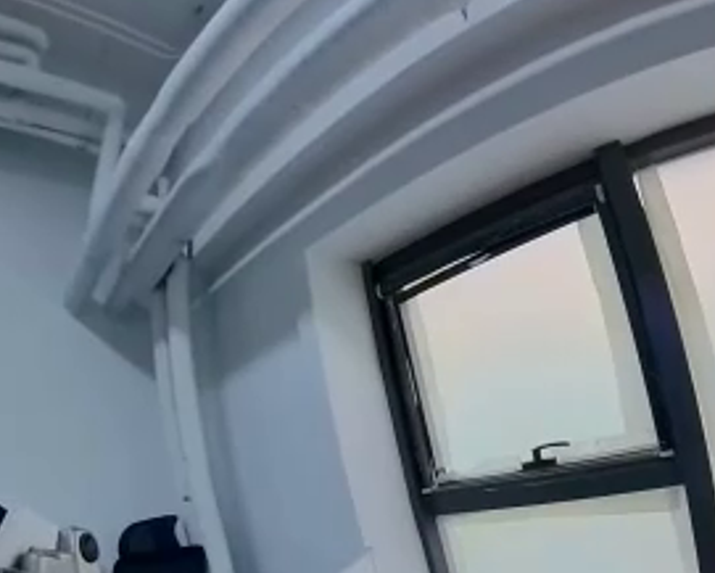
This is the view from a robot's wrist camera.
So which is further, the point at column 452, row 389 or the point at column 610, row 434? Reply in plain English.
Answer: Between the point at column 452, row 389 and the point at column 610, row 434, the greater distance from the camera belongs to the point at column 452, row 389.
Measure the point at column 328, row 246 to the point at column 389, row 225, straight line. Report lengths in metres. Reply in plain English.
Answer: In the real scene, the point at column 328, row 246 and the point at column 389, row 225 are separated by 0.21 meters, point to point.
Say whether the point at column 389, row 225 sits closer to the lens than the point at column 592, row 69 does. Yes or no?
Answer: no
